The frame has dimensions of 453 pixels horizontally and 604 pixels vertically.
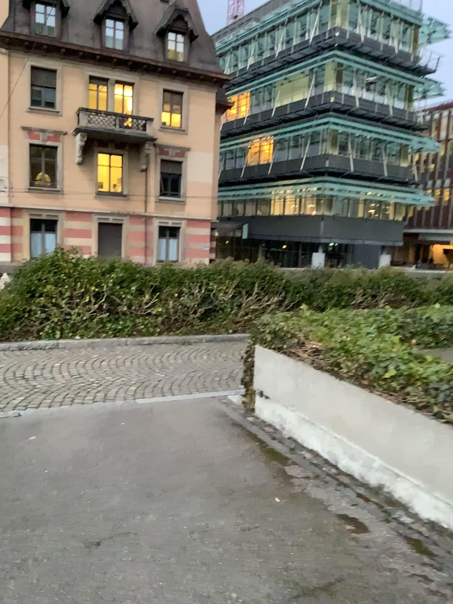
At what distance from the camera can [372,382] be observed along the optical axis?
132 inches

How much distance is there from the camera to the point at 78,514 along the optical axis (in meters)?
2.86

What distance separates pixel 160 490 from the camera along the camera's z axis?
10.4 feet

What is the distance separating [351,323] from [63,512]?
2625 mm

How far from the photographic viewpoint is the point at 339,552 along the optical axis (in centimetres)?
258

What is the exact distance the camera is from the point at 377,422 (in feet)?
10.6

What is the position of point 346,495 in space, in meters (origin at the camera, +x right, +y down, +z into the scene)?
(0.78, 1.29, 3.22)

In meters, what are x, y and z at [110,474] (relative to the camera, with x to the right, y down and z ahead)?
(-0.77, 1.21, 3.38)

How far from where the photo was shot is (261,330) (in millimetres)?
4527

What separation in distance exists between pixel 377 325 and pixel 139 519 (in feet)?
8.08

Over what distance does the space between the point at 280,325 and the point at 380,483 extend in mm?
1593

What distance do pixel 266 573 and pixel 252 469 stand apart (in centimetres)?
117

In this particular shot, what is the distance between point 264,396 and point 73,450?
169 cm

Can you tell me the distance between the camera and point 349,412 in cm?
347

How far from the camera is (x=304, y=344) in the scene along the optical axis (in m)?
4.06

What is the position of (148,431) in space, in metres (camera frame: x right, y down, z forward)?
(-0.64, 1.14, 4.19)

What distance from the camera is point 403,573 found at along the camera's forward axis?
2.44 metres
